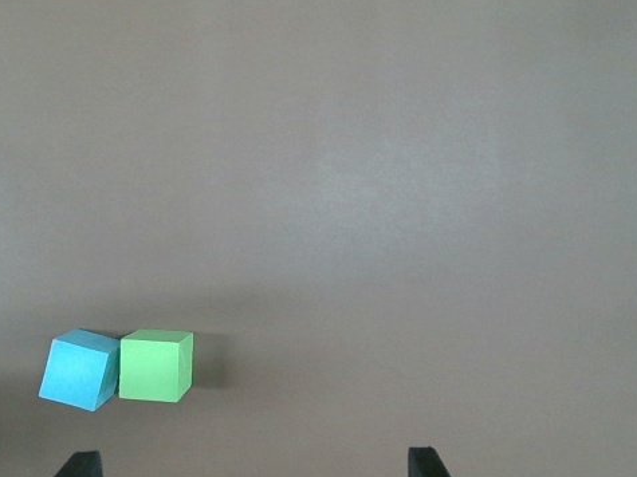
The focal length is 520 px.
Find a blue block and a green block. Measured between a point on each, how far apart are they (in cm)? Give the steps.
Blue block: at (81, 375), depth ≈ 51.6 cm
Green block: at (156, 366), depth ≈ 51.2 cm
Difference across the image ≈ 7.7 cm
Depth difference = 51.6 - 51.2 = 0.4 cm
Total distance = √(difference across the image² + depth difference²) = √(7.7² + 0.4²) = 7.7 cm
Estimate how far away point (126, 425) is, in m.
0.579
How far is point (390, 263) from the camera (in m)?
0.567
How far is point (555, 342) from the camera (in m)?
0.569
